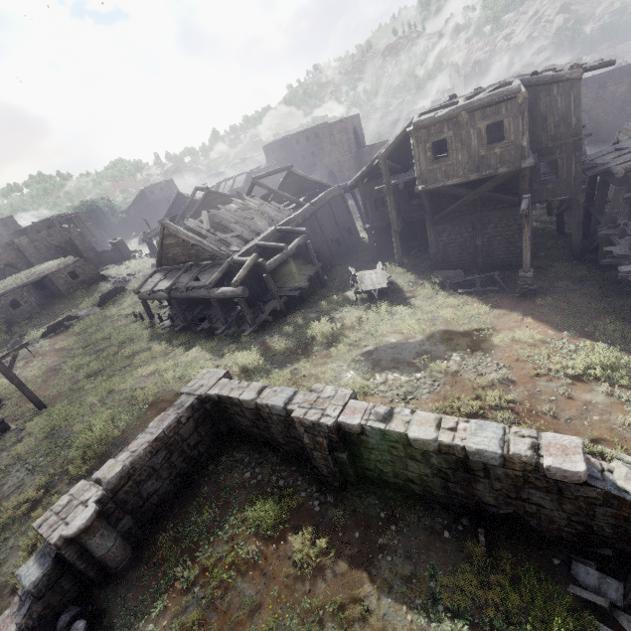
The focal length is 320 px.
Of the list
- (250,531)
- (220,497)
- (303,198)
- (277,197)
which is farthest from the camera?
(277,197)

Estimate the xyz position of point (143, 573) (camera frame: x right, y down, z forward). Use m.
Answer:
(-4.31, 6.47, 7.98)

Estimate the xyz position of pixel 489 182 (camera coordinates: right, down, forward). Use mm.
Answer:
(8660, -6645, 15818)

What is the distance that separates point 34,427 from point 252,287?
12.5 m

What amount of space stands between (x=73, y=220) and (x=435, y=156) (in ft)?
216

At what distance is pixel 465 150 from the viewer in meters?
15.0

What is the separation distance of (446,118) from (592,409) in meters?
13.2

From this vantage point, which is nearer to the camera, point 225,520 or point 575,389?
point 225,520

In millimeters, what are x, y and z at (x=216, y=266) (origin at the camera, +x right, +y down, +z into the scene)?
(-6334, -3114, 20251)

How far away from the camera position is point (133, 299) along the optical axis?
2880 centimetres

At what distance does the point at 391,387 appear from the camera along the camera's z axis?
39.7 ft

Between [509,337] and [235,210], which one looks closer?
[509,337]

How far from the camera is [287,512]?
8.61 m

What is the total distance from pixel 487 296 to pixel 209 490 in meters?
15.0

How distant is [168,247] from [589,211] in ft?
86.8

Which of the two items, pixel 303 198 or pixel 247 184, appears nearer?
pixel 303 198

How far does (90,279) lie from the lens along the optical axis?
33.4 m

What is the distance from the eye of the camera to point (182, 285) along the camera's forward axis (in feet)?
67.0

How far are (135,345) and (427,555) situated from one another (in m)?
19.8

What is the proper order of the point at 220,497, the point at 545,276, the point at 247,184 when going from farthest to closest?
1. the point at 247,184
2. the point at 545,276
3. the point at 220,497

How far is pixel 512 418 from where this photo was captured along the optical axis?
370 inches

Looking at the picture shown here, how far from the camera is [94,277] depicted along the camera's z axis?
33.7m

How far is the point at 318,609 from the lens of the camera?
21.4 feet
